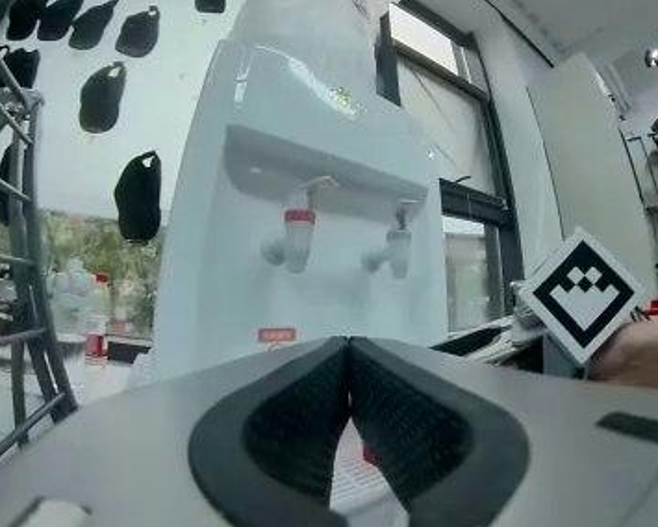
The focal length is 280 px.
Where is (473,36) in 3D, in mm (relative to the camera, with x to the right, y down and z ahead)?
(1134, -1709, 1546)

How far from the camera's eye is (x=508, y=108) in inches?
54.60

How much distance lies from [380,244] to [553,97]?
170.2 cm

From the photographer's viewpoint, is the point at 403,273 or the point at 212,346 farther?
the point at 403,273

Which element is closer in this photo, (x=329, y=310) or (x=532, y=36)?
(x=329, y=310)

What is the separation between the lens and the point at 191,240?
18.7 centimetres

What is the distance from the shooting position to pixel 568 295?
15.1 cm

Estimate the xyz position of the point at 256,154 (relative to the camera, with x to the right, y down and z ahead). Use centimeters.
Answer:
(-6.4, -9.3, 22.7)

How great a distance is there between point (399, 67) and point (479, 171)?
0.74m

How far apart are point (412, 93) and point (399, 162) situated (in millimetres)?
1230

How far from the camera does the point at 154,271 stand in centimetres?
74.0

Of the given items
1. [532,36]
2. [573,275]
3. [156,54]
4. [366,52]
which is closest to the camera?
[573,275]

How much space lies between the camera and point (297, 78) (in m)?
0.23

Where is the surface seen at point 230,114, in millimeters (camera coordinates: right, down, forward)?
(-82, -118, 199)

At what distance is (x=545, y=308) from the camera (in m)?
0.16

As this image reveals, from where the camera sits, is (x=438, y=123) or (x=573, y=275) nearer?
(x=573, y=275)

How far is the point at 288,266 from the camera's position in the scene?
0.700ft

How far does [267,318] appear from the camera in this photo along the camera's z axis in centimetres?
23.9

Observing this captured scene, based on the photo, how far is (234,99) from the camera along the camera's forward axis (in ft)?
0.66

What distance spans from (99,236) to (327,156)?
0.78m

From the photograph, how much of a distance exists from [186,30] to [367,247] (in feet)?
3.67

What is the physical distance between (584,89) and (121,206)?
2102 millimetres

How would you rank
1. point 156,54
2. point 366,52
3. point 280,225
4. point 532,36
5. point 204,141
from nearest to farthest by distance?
point 204,141 < point 280,225 < point 366,52 < point 156,54 < point 532,36
